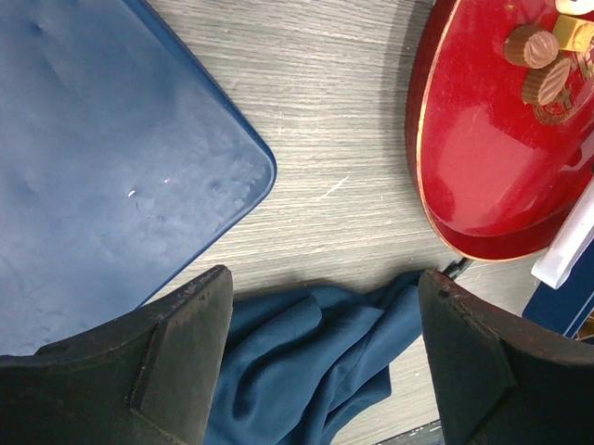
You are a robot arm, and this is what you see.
Rotating the image by a half turn, which half holds the red tray located at (503, 153), right or left?
left
If the gripper's lateral error is its position minus the chocolate located at (531, 50)'s, with rightward positive in the camera view, is that error positive or negative?
negative
Hit the gold emblem located at (552, 113) from its left side, as seen in the image: would it move toward the picture's middle?
no
